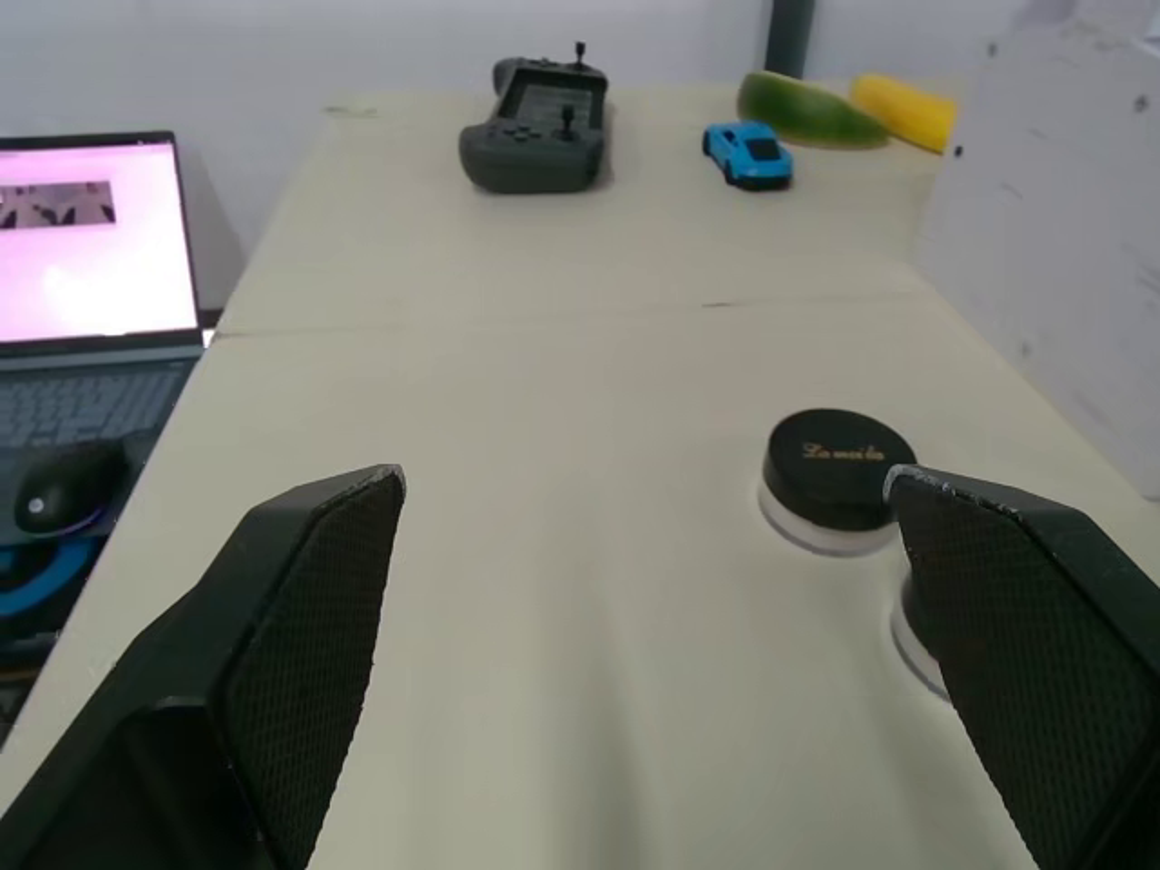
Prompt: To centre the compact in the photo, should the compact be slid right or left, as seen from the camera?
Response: left

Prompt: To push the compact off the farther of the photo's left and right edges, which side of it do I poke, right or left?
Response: right

